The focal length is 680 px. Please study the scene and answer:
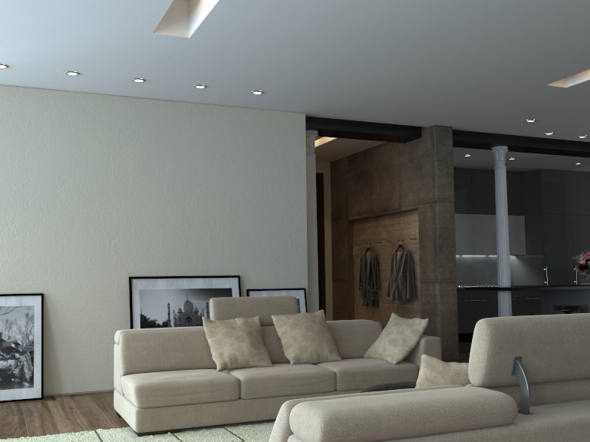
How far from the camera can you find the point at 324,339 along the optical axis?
18.9 ft

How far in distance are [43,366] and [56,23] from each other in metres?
3.19

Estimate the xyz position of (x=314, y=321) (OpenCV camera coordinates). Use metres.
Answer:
(0.17, 0.86, 5.84)

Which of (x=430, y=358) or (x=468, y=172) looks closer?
(x=430, y=358)

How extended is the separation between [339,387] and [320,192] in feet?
19.9

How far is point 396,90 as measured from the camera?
22.9 ft

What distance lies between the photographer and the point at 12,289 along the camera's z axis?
254 inches

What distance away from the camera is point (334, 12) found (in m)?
4.90

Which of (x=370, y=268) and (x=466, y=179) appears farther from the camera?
(x=466, y=179)

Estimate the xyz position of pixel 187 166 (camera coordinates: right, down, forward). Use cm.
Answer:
(-114, -57, 725)

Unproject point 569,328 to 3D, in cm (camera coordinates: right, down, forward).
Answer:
(107, 42, 265)

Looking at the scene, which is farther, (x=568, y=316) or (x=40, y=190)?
(x=40, y=190)

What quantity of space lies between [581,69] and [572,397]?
4415mm

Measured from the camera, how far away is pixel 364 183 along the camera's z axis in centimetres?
1019

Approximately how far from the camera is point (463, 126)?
341 inches

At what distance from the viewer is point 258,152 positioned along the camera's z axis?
7584 millimetres

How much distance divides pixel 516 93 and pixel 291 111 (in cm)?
245

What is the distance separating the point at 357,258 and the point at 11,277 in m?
5.48

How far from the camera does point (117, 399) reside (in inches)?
211

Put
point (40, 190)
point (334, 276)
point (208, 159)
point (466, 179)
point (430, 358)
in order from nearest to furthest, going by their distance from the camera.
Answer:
point (430, 358) < point (40, 190) < point (208, 159) < point (334, 276) < point (466, 179)

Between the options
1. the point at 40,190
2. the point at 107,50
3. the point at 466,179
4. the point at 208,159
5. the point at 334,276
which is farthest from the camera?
the point at 466,179

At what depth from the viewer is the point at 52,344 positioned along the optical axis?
656 centimetres

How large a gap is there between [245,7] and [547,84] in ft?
11.6
